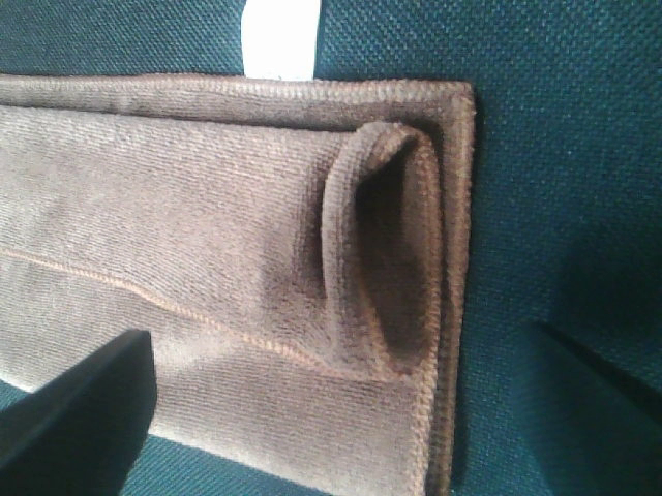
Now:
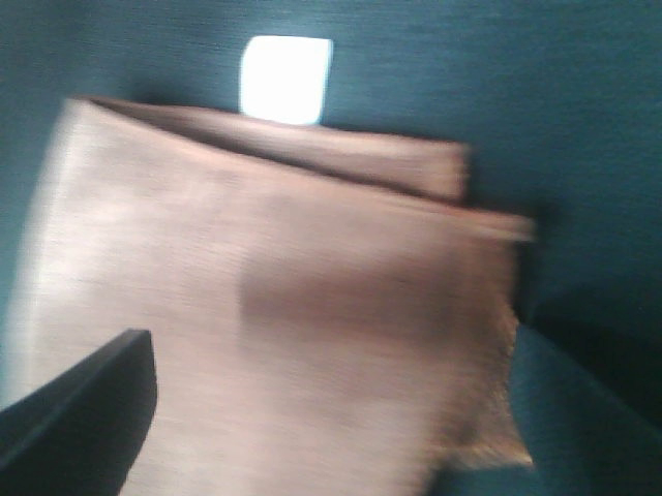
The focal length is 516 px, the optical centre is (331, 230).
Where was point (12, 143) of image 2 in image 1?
out of view
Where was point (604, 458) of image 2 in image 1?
on the gripper
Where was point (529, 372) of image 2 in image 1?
on the gripper
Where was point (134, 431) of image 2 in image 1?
on the gripper
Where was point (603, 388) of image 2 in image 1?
on the gripper
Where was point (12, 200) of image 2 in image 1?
out of view
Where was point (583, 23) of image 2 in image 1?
out of view
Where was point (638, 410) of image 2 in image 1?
on the gripper
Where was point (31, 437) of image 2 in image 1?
on the gripper
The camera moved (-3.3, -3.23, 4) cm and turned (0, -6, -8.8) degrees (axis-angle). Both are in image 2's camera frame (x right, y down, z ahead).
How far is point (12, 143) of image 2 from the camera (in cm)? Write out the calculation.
In image 1: out of view, so can't triangulate
Depth ~ 23.4 cm
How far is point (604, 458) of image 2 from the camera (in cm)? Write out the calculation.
In image 1: it moves with the camera, so can't triangulate
Depth ~ 8.5 cm
